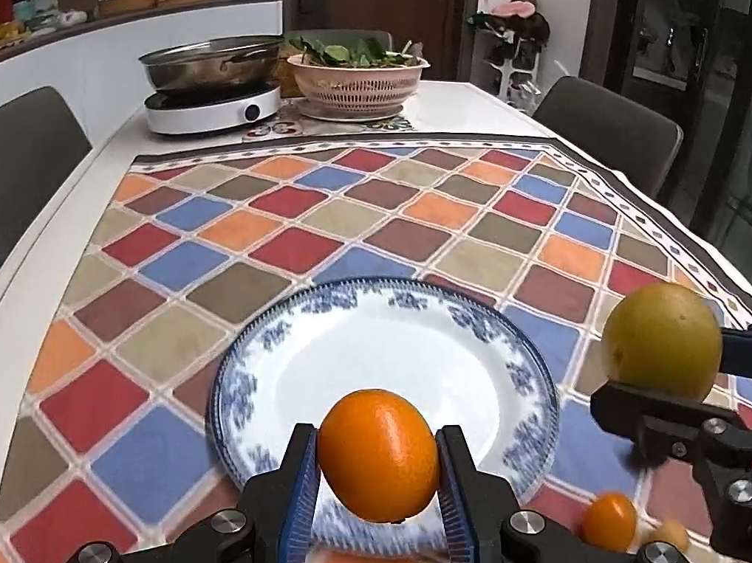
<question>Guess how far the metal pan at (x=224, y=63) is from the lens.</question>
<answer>0.590 m</answer>
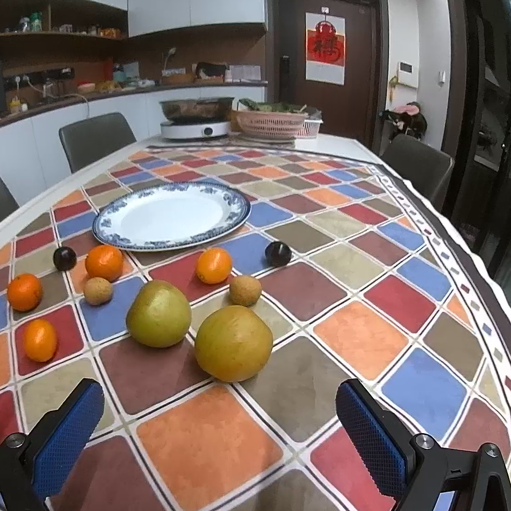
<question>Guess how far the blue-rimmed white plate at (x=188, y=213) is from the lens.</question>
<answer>0.381 m</answer>
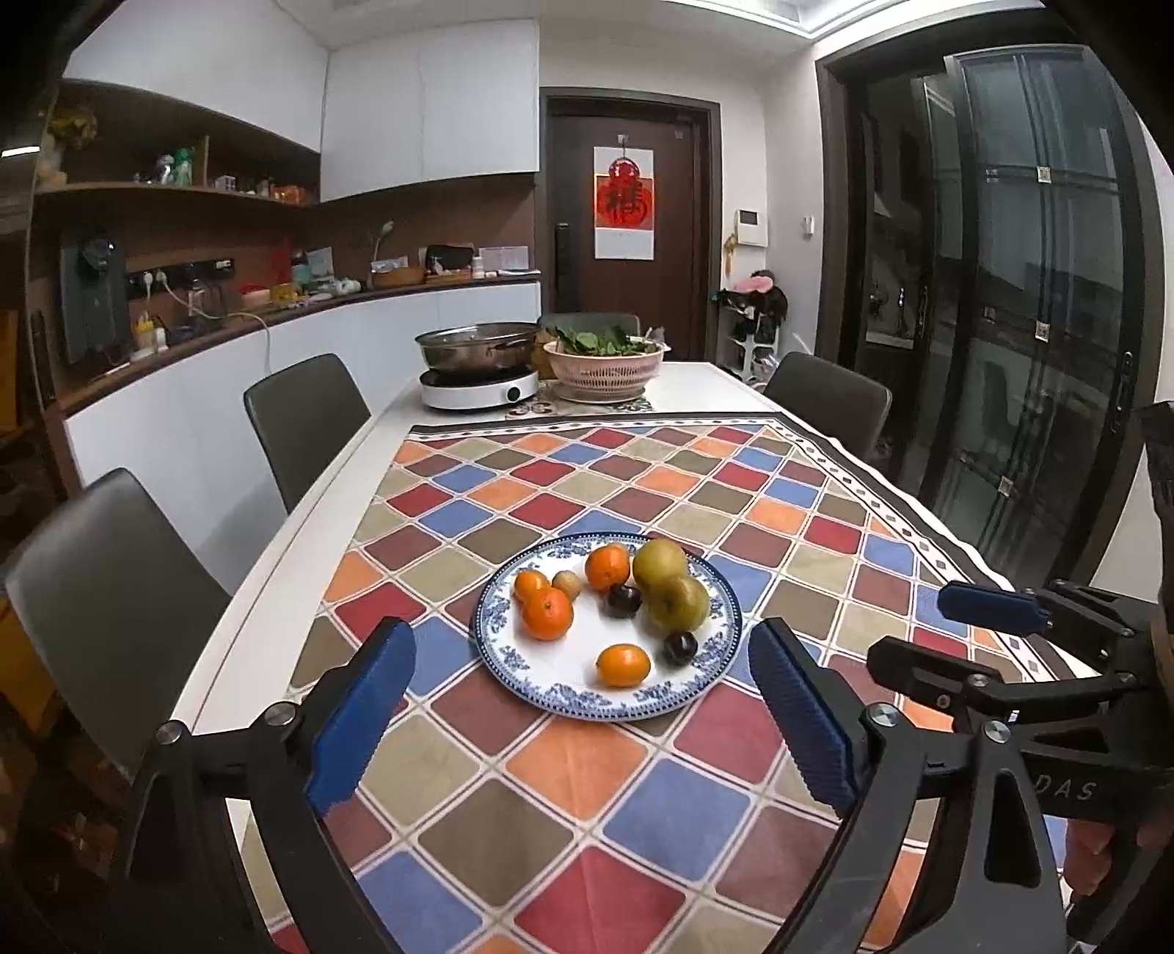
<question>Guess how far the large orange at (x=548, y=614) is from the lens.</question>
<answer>0.331 m</answer>
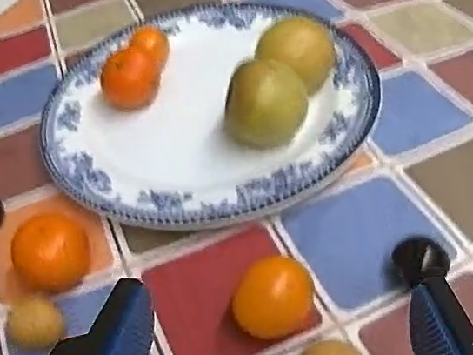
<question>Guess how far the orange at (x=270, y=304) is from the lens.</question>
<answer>0.213 m</answer>
